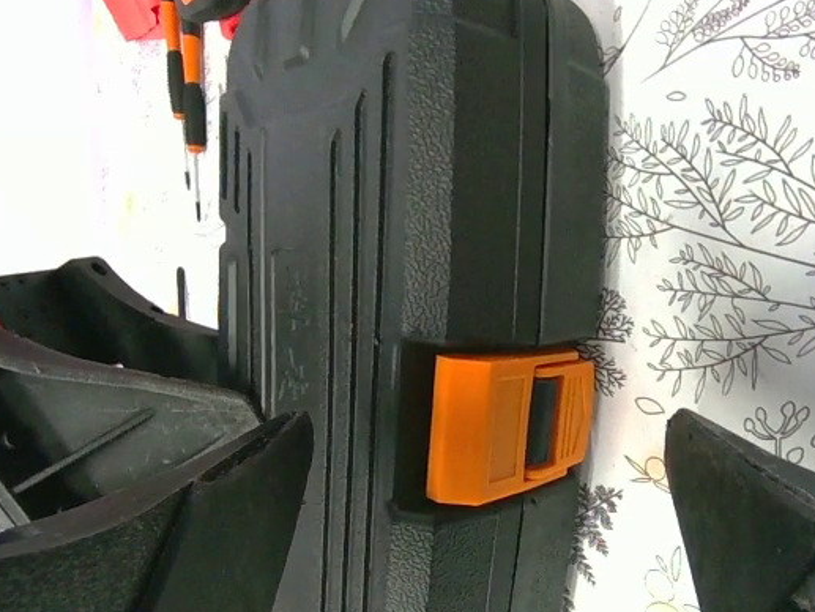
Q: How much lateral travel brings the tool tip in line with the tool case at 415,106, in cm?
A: 1.6 to the left
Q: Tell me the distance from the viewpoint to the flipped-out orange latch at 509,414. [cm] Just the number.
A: 15.6
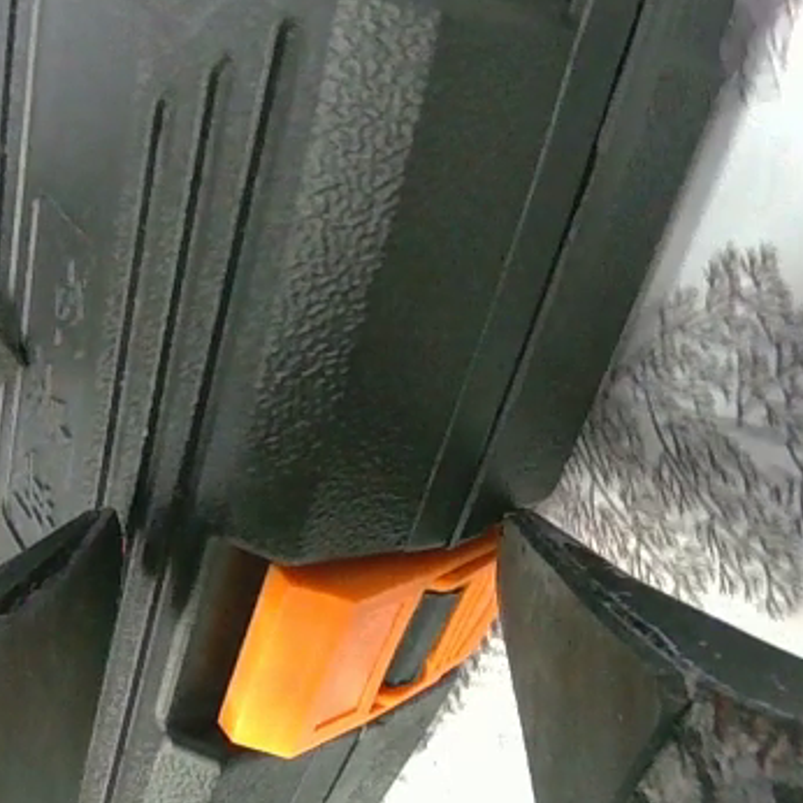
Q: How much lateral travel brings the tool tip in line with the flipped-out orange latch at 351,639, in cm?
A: 0.7 to the right
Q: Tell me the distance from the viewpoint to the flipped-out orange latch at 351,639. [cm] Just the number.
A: 13.4
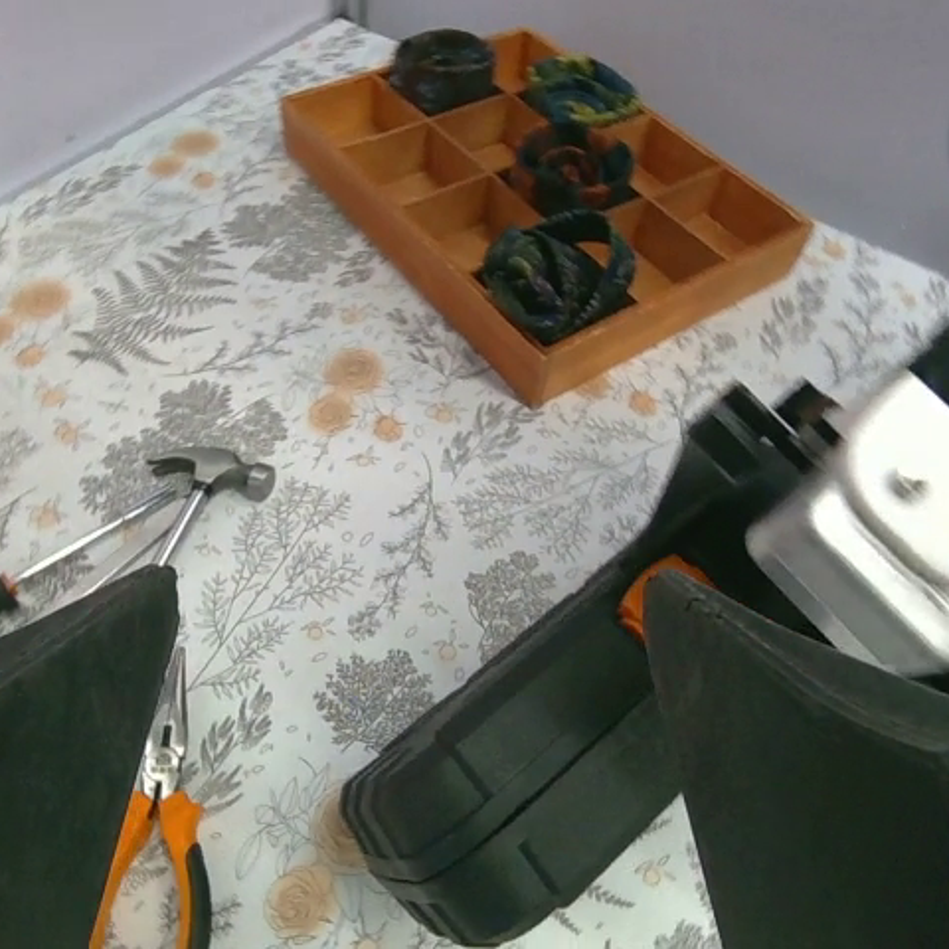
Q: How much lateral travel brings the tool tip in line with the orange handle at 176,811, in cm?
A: 10.8 to the left
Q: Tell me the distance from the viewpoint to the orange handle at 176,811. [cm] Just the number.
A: 34.4
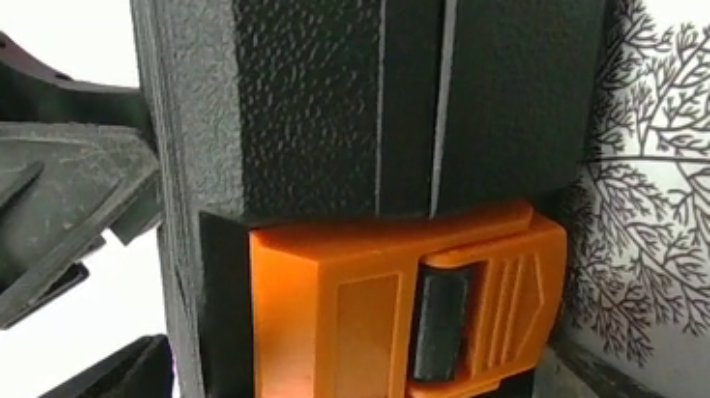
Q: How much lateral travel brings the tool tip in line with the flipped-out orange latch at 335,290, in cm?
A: 0.2 to the left
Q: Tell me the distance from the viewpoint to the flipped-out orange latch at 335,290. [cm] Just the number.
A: 11.5
